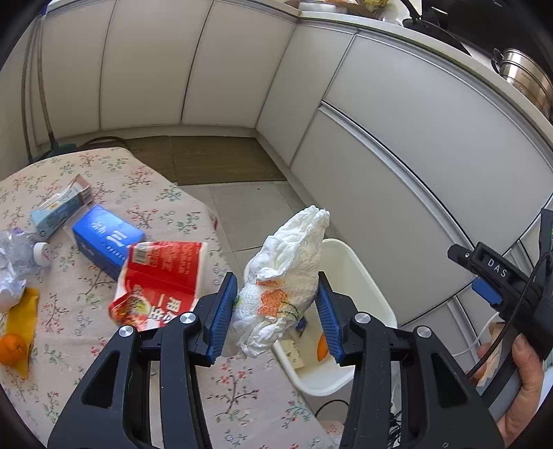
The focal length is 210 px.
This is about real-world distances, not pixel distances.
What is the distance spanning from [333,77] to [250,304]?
0.762 metres

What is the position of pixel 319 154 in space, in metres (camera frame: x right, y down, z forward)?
(0.152, -0.253, 0.718)

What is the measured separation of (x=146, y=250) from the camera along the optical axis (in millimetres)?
187

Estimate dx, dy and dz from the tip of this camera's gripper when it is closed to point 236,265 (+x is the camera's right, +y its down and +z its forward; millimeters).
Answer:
(-112, 78, 465)

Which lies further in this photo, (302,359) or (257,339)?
(302,359)

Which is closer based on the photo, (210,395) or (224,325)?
(224,325)

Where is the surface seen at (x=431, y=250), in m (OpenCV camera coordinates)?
(0.386, 0.062, 0.425)

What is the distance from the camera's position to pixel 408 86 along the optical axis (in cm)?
38.9

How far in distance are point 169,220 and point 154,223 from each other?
2.5cm

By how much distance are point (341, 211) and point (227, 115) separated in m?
0.719

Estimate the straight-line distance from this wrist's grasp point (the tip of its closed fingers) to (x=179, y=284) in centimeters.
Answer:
13.2

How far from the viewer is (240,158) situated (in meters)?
0.962

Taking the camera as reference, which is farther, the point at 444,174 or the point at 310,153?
the point at 310,153

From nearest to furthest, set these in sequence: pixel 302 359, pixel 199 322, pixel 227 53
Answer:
1. pixel 199 322
2. pixel 302 359
3. pixel 227 53

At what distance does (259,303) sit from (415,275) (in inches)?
21.08

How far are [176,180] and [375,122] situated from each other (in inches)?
27.57

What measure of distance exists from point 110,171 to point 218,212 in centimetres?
41.9

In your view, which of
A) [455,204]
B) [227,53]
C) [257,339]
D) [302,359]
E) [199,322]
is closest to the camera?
[199,322]

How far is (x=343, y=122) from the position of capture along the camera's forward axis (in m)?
0.599

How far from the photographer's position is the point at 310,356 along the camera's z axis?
1.502ft

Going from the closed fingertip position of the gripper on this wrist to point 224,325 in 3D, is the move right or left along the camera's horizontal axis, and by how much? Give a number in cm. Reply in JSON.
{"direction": "left", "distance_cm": 2.3}

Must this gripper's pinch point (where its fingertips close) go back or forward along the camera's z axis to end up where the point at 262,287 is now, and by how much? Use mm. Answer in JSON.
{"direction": "back", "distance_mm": 27}

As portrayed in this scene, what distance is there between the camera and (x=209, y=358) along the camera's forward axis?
0.062 metres

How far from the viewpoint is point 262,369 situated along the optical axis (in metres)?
0.204

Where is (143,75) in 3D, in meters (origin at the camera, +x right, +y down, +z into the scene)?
(-0.533, -0.607, 0.571)

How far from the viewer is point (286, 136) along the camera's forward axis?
2.819ft

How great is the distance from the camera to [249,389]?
0.601ft
